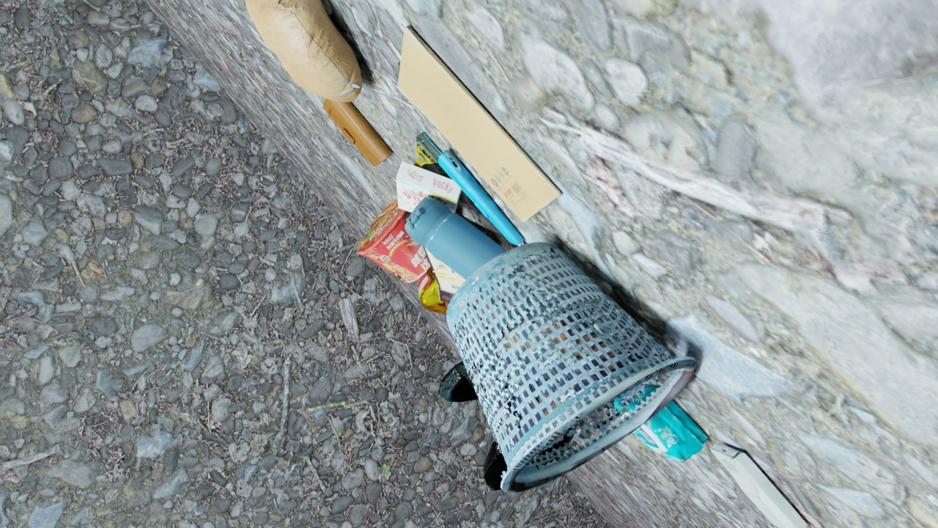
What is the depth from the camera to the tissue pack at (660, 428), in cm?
86.7
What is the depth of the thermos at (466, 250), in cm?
86.5
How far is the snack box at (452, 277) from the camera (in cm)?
97.9
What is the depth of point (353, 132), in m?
1.057
